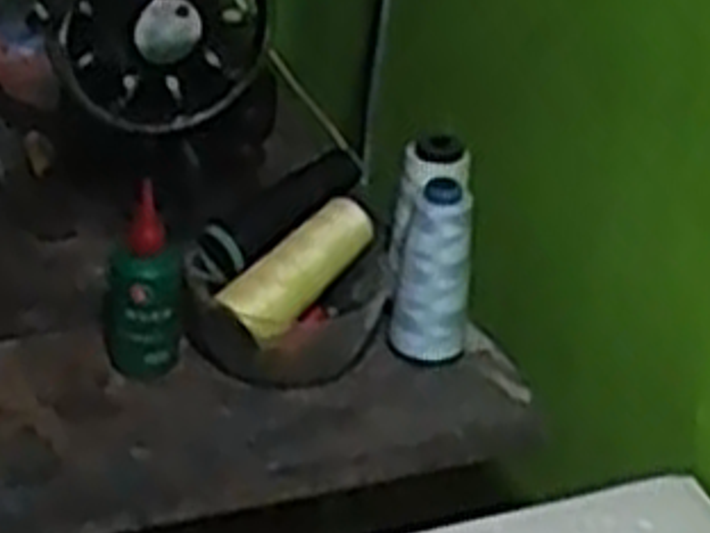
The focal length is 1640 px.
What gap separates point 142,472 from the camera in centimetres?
90.7

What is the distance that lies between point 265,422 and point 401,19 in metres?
0.358

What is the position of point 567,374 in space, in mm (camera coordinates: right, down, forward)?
(131, 67, 1026)

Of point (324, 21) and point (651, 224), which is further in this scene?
point (324, 21)

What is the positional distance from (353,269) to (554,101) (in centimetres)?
17.2

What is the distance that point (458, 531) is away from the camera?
85.8cm

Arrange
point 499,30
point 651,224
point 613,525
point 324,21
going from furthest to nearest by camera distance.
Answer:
point 324,21
point 499,30
point 651,224
point 613,525

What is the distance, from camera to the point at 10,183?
113.1cm

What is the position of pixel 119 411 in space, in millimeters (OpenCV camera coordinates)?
(-137, 84, 947)

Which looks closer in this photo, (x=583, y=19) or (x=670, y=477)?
(x=670, y=477)

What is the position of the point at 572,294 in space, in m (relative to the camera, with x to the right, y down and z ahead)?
(0.138, 0.018, 1.057)

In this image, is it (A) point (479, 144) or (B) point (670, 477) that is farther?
(A) point (479, 144)

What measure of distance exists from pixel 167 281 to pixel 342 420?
0.135 m

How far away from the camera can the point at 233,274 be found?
99.4 cm

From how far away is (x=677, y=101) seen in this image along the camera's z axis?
94.3 centimetres

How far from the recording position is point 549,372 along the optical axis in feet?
3.391

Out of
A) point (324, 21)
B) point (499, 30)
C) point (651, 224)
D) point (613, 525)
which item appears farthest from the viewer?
point (324, 21)

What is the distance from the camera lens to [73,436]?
933mm

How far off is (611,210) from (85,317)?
33.2 centimetres

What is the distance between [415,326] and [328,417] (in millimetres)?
80

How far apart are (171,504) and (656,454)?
0.284 metres

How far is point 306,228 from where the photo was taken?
100.2 centimetres

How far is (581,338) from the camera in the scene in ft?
3.370
